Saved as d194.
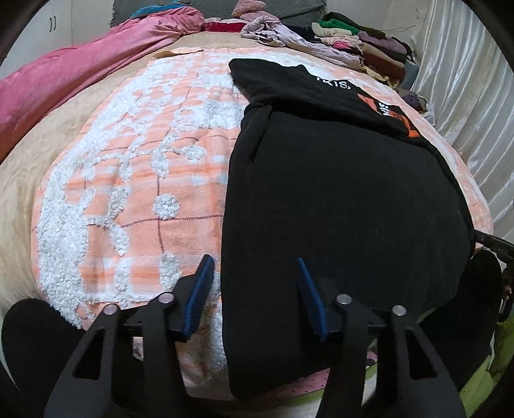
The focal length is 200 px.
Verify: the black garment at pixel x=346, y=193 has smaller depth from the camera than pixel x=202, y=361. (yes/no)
no
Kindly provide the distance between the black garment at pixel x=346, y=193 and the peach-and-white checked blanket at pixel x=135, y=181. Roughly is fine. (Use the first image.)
17 centimetres
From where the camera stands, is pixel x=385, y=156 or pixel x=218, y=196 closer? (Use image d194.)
pixel x=218, y=196
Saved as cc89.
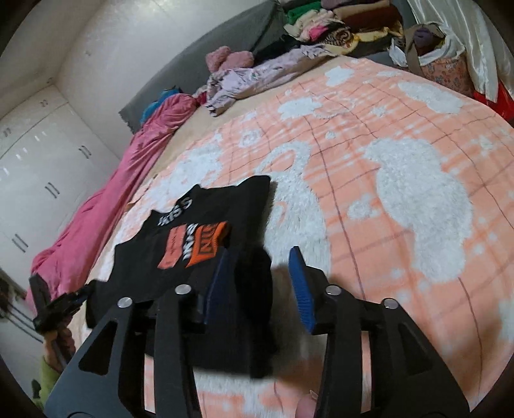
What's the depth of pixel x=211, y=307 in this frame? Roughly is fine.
7 centimetres
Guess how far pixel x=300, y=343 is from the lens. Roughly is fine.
12 centimetres
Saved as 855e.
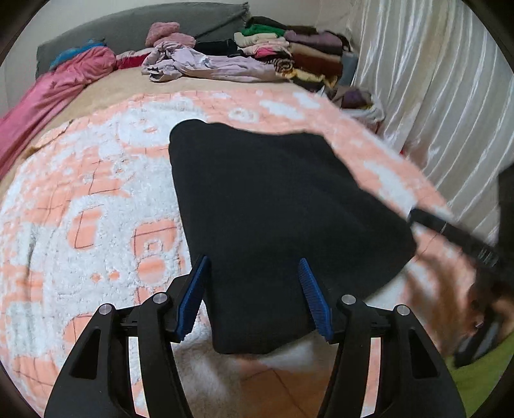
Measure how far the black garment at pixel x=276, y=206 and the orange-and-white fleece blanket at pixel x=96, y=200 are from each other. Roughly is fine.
21 centimetres
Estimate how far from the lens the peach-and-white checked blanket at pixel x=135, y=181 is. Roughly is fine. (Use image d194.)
13 centimetres
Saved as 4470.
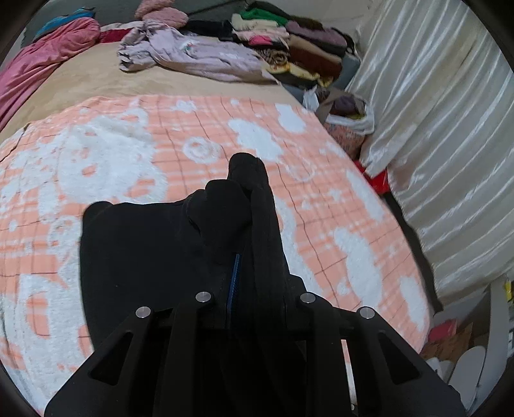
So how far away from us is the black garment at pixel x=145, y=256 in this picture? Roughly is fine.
17 centimetres
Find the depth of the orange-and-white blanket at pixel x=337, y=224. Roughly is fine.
32 centimetres
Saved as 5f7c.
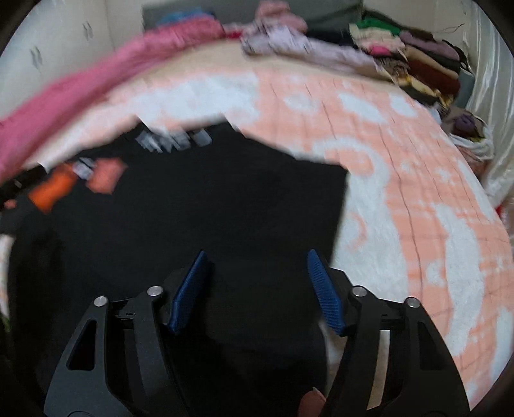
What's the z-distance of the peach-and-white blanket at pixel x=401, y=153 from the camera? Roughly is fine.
21 centimetres
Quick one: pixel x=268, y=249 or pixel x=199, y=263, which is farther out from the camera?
pixel x=268, y=249
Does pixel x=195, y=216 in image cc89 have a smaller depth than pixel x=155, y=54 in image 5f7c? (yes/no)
yes
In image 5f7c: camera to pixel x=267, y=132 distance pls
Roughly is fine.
23 centimetres
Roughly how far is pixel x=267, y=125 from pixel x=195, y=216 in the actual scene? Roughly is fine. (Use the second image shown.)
25 centimetres
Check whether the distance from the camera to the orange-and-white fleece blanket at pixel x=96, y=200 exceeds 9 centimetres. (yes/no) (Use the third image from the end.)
yes
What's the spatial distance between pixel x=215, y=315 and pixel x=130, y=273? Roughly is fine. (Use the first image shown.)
6 centimetres
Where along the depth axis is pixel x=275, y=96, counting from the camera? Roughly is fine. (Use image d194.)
19 centimetres
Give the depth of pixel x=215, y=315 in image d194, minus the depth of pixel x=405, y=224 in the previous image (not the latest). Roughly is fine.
-106 centimetres
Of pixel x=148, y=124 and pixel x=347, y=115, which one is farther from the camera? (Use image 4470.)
pixel x=347, y=115
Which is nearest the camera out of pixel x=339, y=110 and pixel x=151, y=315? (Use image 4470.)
pixel x=151, y=315
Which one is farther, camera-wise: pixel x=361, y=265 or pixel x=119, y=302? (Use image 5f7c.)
pixel x=361, y=265
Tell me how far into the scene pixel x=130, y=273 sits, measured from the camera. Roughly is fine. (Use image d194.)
11 centimetres
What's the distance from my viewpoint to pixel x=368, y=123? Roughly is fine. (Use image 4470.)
111 centimetres
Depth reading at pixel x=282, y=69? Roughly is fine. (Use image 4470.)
112 centimetres
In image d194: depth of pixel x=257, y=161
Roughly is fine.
15 centimetres
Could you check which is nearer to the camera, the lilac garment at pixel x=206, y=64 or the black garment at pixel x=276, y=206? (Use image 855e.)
the black garment
